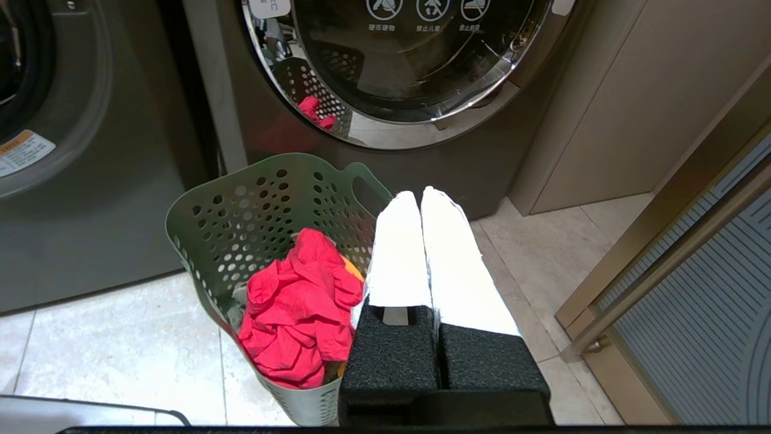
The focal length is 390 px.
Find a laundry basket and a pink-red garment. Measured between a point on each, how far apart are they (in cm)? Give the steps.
Laundry basket: pixel (234, 220), depth ≈ 70.5 cm
Pink-red garment: pixel (303, 293), depth ≈ 63.0 cm
Gap across the image ≈ 18.5 cm
Depth gap = 70.5 - 63.0 = 7.5 cm
Straight-line distance = sqrt(gap across the image^2 + depth gap^2) = sqrt(18.5^2 + 7.5^2) = 20.0 cm
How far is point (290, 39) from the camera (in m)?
0.537
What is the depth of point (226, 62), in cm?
54.1
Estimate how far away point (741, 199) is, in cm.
45.3
